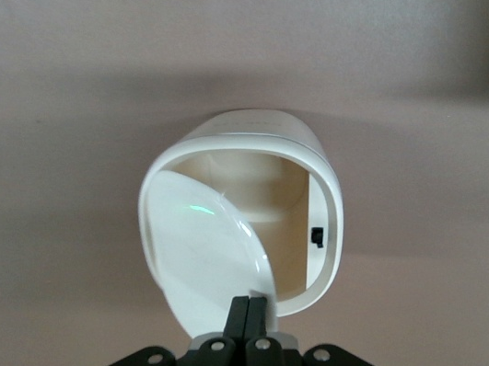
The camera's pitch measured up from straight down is 23°.
